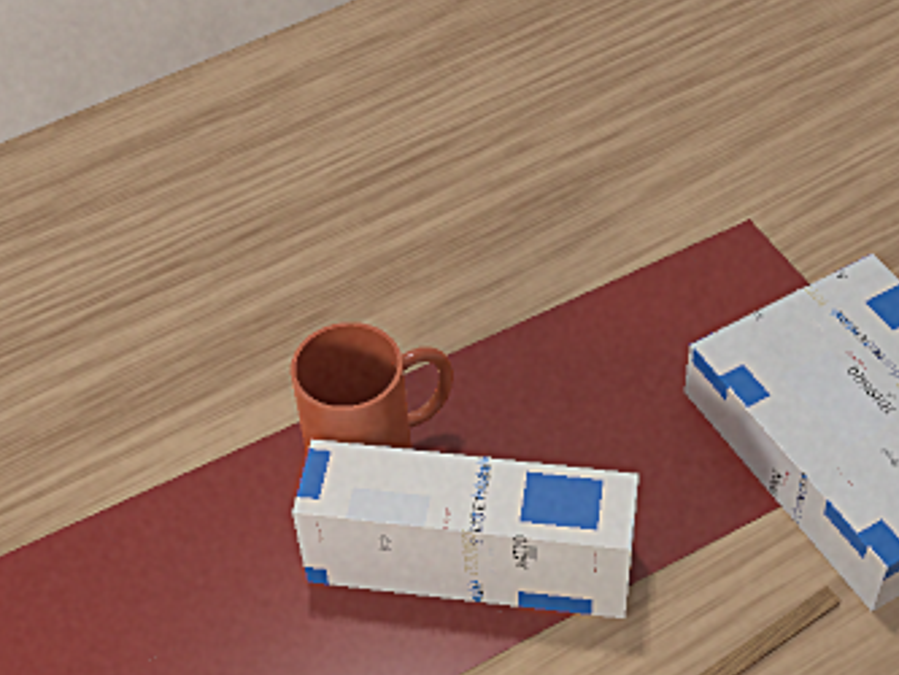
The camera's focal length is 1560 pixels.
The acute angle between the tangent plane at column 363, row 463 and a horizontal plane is 0°.
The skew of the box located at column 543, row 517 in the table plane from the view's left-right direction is 9°.
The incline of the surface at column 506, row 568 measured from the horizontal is 90°.
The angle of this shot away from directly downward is 39°.
